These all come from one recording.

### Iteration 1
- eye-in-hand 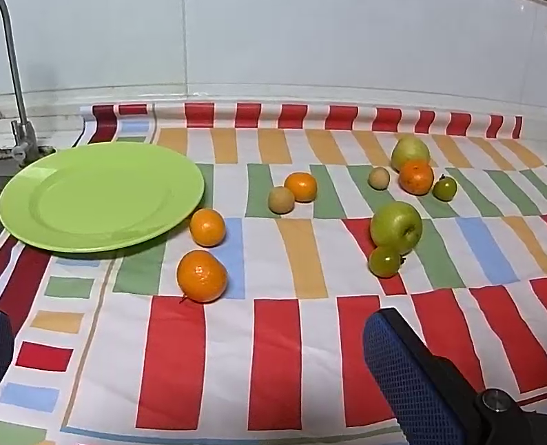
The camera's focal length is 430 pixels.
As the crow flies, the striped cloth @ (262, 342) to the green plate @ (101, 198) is 0.240 m.

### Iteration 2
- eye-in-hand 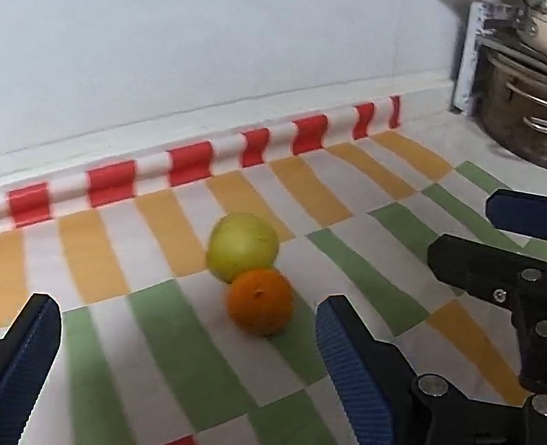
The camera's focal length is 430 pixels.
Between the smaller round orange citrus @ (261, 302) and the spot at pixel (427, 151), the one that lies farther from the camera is the spot at pixel (427, 151).
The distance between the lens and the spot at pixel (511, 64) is 0.441 m.
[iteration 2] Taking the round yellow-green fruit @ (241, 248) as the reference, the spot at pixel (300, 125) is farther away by 0.149 m.
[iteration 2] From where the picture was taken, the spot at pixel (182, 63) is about 0.342 m away.
